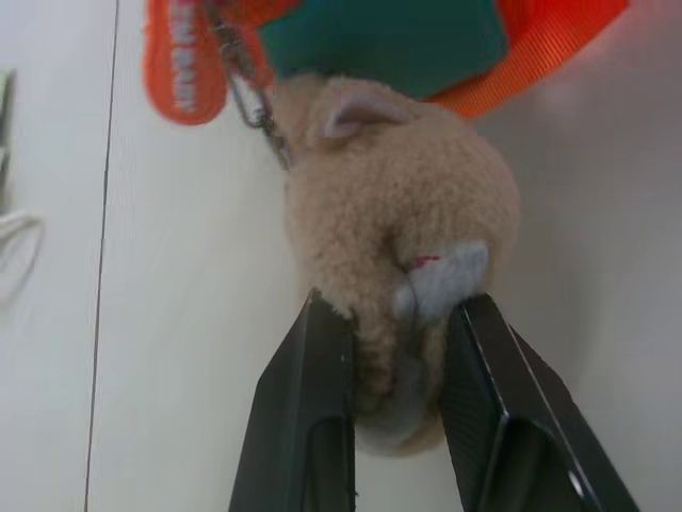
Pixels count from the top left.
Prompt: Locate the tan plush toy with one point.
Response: (x=400, y=240)

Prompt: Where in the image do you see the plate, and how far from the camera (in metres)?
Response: I don't see a plate.

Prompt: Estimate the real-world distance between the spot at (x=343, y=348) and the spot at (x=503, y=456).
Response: roughly 0.028 m

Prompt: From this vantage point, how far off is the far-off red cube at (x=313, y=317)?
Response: I can't spot any far-off red cube.

